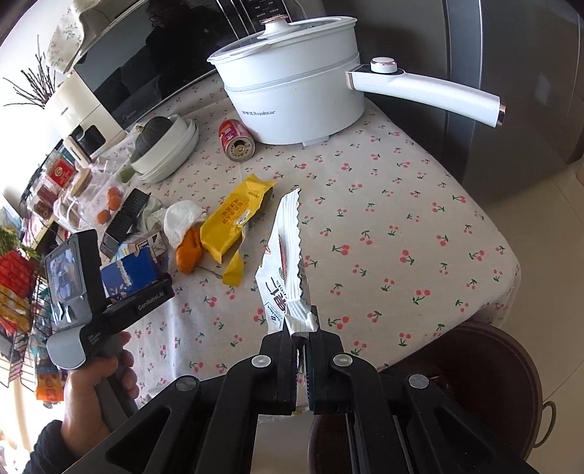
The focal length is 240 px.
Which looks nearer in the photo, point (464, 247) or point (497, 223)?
point (464, 247)

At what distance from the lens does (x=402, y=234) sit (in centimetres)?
23.0

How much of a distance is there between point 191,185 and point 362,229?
12.03 inches

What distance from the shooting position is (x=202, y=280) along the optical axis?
275mm

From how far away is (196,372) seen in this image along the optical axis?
0.21 m

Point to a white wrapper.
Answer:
(285,262)

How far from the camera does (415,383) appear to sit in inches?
2.38

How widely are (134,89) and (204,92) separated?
0.17 metres

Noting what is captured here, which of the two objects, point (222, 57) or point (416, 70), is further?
point (416, 70)

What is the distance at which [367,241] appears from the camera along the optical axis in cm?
23.8

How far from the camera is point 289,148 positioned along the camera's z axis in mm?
371

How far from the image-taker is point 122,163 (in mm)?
525

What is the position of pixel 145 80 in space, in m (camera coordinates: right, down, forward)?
(-0.317, -0.342, 0.373)

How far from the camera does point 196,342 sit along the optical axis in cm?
23.0

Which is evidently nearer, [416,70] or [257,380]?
[257,380]

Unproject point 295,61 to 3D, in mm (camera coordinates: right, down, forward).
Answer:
(2, -216, 242)

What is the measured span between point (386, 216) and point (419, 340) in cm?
13.4

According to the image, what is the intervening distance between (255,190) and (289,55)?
18.0 cm
